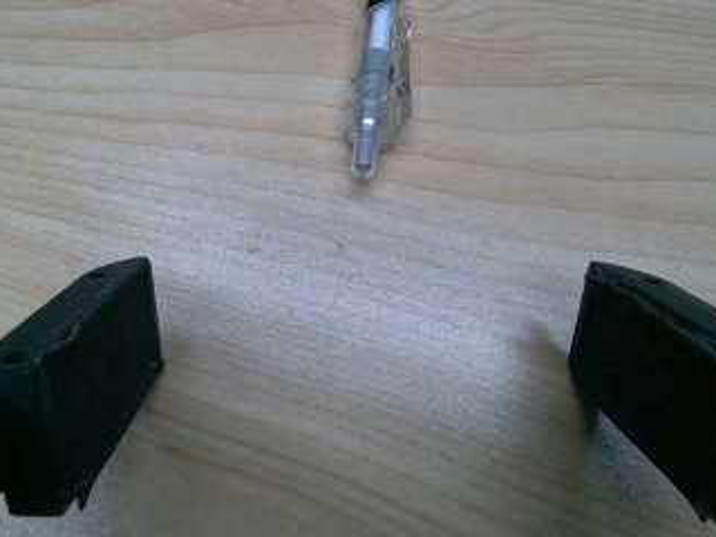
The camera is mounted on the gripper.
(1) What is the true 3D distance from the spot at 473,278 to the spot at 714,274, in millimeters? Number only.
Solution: 55
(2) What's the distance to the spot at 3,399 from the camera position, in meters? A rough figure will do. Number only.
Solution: 0.06
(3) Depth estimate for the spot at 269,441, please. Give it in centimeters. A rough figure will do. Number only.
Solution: 9
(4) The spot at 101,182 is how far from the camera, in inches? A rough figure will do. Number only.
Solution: 5
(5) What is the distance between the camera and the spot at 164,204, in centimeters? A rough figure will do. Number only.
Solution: 11
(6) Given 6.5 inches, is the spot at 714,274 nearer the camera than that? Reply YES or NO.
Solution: YES
